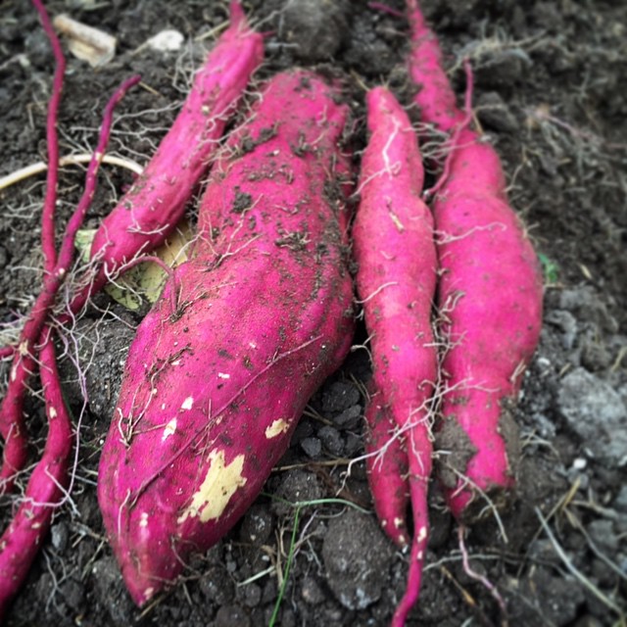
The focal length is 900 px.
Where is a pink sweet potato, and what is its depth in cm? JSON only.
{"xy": [231, 338], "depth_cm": 34.0}
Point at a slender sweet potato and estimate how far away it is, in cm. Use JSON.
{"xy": [400, 299], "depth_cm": 37.3}
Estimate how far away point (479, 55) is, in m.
0.464
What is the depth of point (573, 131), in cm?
46.4
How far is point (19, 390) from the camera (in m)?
0.362
